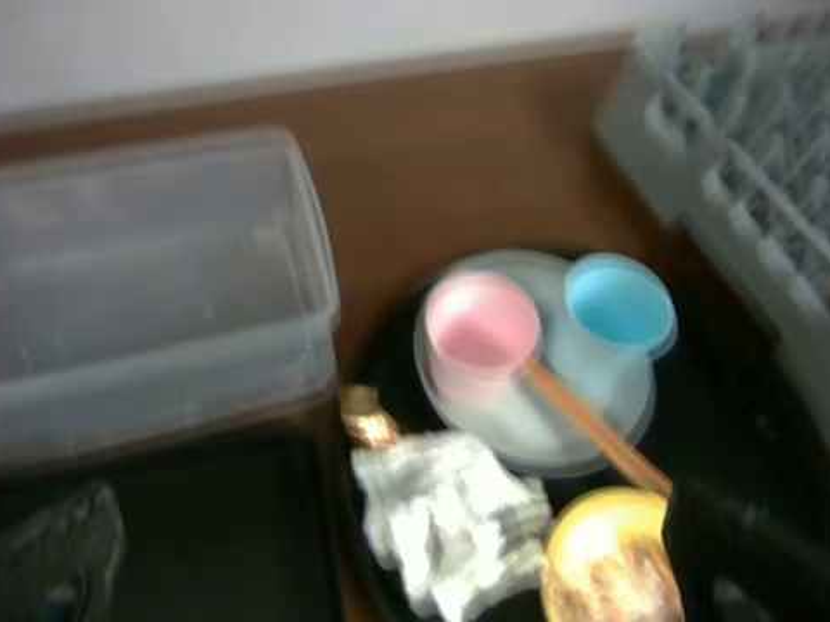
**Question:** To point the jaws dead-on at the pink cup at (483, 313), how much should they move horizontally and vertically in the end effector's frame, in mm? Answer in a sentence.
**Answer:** Aligning the claw with the pink cup at (483, 313) in the gripper frame takes 62 millimeters to the right and 107 millimeters down.

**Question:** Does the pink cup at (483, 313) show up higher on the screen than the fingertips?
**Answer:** Yes.

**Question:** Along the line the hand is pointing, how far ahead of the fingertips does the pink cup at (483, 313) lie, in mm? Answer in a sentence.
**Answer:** Measured along the approach axis, the fingertips are short of the pink cup at (483, 313) by 293 millimeters.

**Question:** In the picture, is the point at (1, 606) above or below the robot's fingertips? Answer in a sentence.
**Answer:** In the picture, the point at (1, 606) is below the robot's fingertips.

